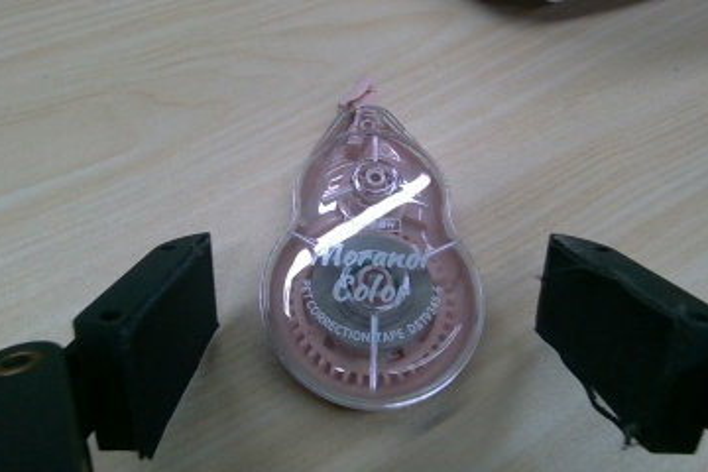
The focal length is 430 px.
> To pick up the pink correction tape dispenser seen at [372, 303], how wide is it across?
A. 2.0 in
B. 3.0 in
A
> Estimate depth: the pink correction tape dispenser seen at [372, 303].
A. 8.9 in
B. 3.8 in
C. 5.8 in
B
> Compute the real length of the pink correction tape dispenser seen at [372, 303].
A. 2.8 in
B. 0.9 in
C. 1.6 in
A
